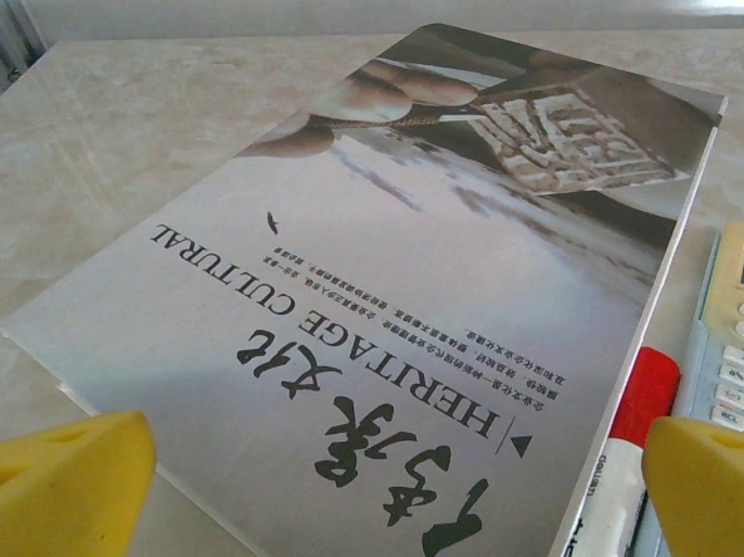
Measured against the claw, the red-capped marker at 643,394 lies right.
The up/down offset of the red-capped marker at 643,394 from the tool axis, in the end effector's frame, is 3.8 cm down.
